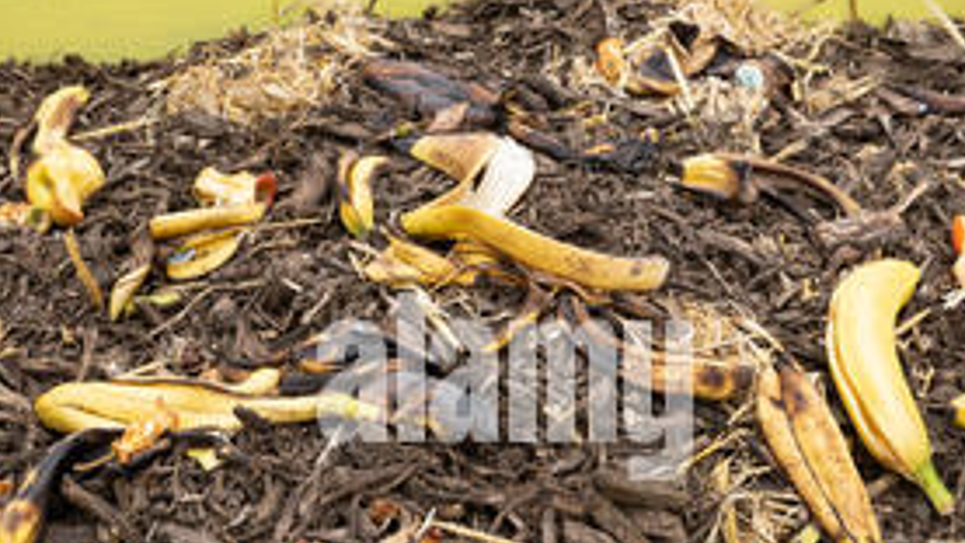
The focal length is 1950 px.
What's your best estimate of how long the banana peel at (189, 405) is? 17.6 cm, roughly.
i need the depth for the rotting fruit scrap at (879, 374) It's 99.5 cm away.
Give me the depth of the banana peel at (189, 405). 99.6 cm.
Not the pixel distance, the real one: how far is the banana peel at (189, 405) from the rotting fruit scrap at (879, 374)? Around 35.3 cm.
